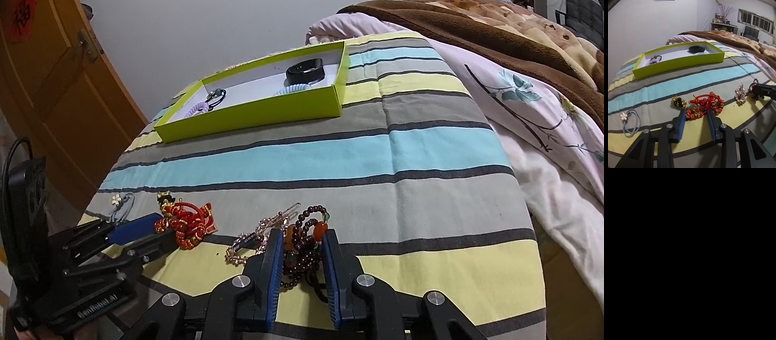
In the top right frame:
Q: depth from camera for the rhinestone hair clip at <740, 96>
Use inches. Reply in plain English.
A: From the viewpoint of this photo, the rhinestone hair clip at <740, 96> is 5.6 in away.
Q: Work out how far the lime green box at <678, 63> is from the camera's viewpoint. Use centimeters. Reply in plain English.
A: Seen from the camera, the lime green box at <678, 63> lies at a depth of 20.6 cm.
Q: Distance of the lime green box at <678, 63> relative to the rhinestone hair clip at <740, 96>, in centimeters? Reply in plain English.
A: Measured point to point, the rhinestone hair clip at <740, 96> and the lime green box at <678, 63> are 17.0 cm apart.
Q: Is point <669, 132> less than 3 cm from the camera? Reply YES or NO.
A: NO
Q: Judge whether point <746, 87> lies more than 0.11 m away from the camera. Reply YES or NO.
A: YES
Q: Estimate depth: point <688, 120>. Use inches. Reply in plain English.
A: Measured from the camera, point <688, 120> is 4.5 in away.
